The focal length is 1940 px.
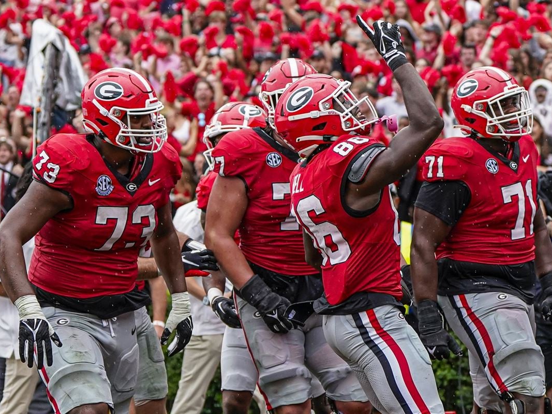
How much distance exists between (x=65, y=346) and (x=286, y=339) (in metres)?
1.46

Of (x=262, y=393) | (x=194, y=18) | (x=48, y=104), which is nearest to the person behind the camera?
(x=262, y=393)

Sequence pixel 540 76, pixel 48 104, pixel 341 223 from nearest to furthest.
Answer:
1. pixel 341 223
2. pixel 48 104
3. pixel 540 76

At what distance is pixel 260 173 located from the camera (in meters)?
10.5

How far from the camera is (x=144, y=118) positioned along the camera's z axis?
9.67 metres

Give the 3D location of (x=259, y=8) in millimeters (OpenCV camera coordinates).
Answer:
(-231, -2858, 27938)

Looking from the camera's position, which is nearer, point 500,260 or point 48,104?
point 500,260

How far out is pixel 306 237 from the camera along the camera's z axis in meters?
9.57

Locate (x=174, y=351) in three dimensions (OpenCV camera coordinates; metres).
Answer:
(-0.56, 0.79, 10.63)

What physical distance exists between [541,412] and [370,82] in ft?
41.5

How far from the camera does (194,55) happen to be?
26.9 meters

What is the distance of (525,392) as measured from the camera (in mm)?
10168

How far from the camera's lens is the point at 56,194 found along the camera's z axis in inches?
365

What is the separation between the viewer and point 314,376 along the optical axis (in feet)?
37.1

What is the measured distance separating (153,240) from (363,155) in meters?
2.62

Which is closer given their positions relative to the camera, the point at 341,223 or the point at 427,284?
the point at 341,223

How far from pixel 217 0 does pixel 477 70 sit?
1626 cm

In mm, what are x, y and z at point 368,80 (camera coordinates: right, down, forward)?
(1088, -1495, 22919)

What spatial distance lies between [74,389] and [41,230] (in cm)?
101

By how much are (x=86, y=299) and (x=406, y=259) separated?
199 inches

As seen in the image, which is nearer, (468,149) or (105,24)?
(468,149)

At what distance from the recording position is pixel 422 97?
8529mm

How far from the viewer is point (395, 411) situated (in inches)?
336
